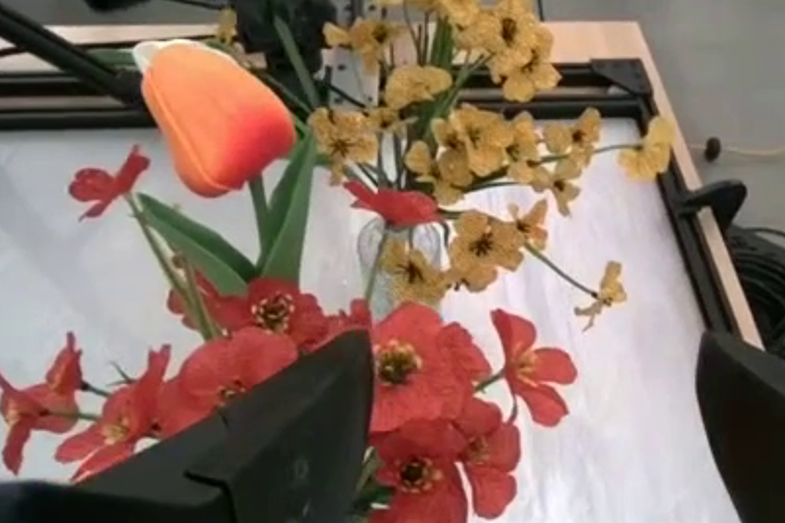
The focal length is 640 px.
camera depth of the orange bloom near (220, 116) (cm)	17.3
required jaw opening for the orange bloom near (220, 116) (cm)	3.0
